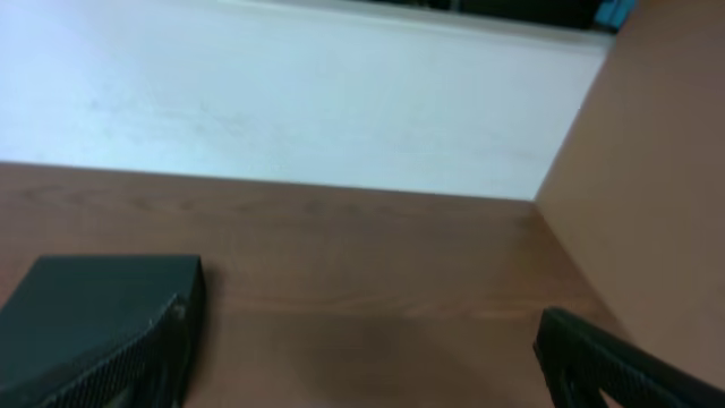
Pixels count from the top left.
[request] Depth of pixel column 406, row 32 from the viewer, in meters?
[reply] 0.653
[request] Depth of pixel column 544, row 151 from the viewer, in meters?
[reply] 0.813
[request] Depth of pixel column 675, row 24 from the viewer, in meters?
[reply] 0.570
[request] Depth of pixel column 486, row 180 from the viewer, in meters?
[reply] 0.854
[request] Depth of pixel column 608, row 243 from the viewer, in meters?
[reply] 0.657
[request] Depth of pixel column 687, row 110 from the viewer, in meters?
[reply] 0.537
